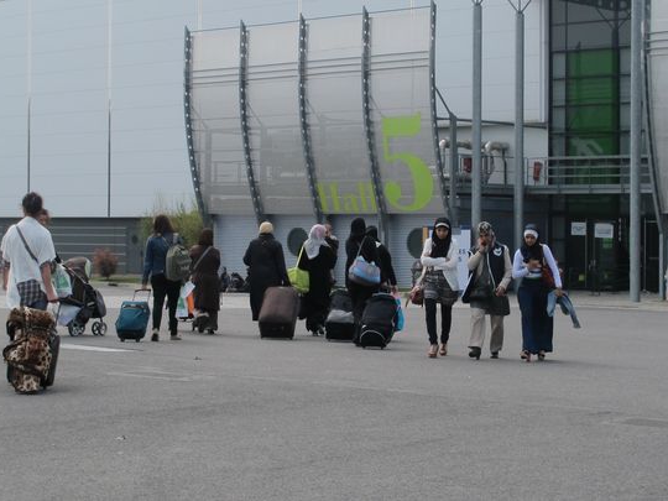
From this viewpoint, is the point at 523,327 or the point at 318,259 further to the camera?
the point at 318,259

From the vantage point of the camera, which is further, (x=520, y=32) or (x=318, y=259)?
(x=520, y=32)

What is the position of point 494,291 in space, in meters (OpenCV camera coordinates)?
(2.00, 0.51, 18.61)

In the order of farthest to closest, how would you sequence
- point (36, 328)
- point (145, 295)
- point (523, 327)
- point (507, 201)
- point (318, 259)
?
point (507, 201), point (145, 295), point (318, 259), point (523, 327), point (36, 328)

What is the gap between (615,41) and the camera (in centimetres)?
4795

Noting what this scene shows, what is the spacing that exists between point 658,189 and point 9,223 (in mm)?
34841

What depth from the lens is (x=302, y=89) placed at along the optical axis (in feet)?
156

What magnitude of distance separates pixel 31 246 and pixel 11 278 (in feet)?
1.21

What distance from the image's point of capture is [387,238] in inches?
1868

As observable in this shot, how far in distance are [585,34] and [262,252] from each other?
28.0 meters

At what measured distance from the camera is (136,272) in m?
61.3

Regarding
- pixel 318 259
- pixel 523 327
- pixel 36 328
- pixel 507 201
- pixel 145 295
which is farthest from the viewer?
pixel 507 201

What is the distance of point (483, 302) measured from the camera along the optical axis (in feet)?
61.3

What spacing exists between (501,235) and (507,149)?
294cm

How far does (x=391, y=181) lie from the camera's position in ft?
152

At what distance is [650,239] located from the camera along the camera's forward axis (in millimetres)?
47423

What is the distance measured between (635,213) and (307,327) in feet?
59.7

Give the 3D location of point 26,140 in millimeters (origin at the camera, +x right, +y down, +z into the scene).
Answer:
(-13457, -4820, 65290)

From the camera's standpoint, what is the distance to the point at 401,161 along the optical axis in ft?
150

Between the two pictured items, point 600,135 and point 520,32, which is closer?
point 520,32

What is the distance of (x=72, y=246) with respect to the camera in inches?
2515

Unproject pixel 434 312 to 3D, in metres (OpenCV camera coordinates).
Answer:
(1.29, 0.79, 19.03)

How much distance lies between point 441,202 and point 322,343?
78.5ft
